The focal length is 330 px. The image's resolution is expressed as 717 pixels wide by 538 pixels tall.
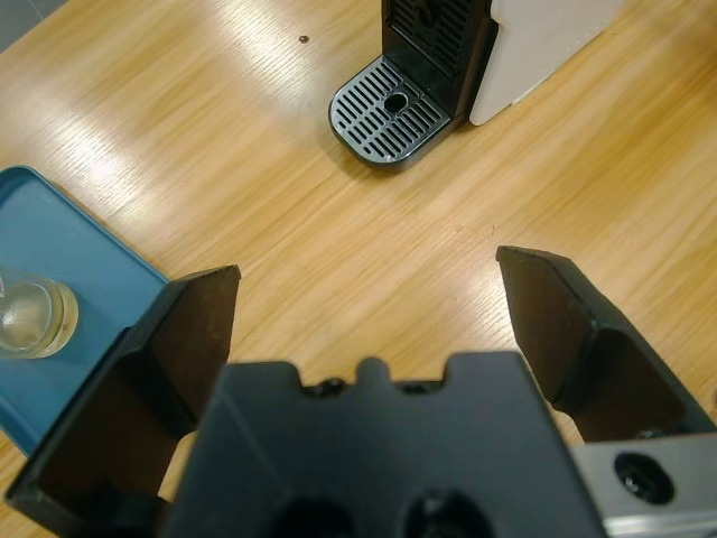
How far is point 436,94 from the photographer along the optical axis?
25.7cm

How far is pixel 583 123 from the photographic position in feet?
0.924

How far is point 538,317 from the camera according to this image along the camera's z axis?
0.094 metres

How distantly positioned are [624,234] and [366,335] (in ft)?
0.719

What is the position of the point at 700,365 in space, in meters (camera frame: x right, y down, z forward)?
(0.249, 0.056, 0.241)

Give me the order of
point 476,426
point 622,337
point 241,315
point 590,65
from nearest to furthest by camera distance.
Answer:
point 476,426 < point 622,337 < point 241,315 < point 590,65

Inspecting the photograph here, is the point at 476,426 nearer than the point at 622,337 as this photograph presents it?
Yes

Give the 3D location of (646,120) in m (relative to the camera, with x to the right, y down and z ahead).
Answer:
(0.241, -0.146, 0.279)

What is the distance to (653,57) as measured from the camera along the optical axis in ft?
0.954

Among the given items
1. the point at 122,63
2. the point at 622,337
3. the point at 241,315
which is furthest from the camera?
the point at 122,63

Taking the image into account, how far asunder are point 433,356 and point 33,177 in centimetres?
38.9

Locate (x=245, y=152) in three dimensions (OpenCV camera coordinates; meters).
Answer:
(-0.106, -0.121, 0.294)

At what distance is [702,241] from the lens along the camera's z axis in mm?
258

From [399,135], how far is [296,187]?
0.095 m

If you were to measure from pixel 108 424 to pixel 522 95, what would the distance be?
347mm

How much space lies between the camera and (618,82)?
0.944ft

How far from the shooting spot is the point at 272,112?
300 millimetres

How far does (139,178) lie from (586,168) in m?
0.384

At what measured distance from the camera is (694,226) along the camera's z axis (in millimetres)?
260

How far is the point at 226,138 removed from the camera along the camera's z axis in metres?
0.298

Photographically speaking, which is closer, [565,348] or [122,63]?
[565,348]

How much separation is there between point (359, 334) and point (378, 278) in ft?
0.154

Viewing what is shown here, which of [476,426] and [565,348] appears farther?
[565,348]
